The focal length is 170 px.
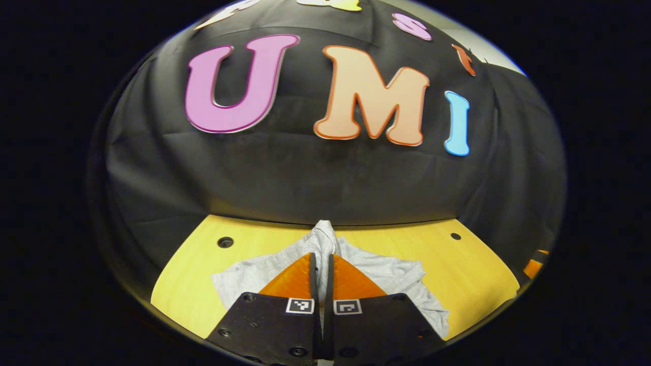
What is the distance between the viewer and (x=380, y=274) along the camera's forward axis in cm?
32.2

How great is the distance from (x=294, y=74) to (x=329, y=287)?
0.44 m

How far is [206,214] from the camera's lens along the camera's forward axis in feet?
1.53

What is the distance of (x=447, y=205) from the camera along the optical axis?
1.710ft

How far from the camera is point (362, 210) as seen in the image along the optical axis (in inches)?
19.72

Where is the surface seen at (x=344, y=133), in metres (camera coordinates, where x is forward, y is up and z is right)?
(0.390, 0.149, 0.049)

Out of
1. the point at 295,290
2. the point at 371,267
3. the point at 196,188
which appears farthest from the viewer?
the point at 196,188

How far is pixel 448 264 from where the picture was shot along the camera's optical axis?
13.46 inches

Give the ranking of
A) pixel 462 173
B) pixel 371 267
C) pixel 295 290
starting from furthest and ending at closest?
pixel 462 173 → pixel 371 267 → pixel 295 290

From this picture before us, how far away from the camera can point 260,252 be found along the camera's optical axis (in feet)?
1.25

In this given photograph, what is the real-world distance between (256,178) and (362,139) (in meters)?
0.32

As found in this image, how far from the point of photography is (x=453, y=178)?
18.67 inches

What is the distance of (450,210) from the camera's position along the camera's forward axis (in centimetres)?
53.9

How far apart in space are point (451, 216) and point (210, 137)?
0.95m

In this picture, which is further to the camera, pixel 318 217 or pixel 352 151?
pixel 318 217

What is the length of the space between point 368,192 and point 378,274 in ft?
0.88

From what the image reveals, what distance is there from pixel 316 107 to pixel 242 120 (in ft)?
0.61

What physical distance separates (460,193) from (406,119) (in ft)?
1.40

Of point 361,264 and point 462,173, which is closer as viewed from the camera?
point 361,264

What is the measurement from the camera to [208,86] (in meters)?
0.27

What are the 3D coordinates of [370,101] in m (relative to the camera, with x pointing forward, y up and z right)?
(0.361, 0.246, 0.116)

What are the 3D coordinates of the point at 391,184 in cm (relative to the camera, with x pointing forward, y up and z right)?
(47.0, 0.4, 20.5)
